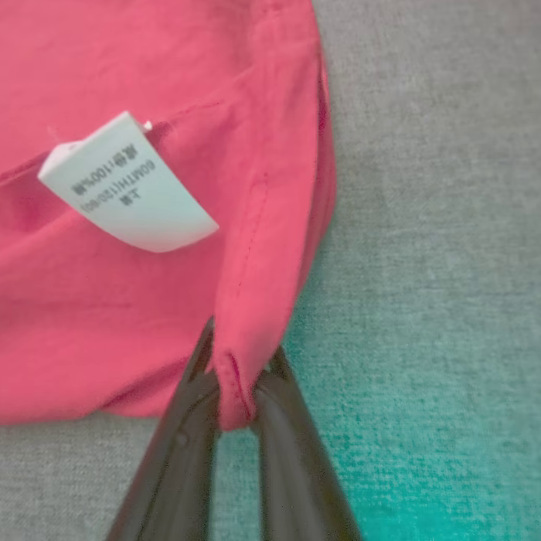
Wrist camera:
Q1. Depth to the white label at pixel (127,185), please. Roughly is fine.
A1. 9 centimeters

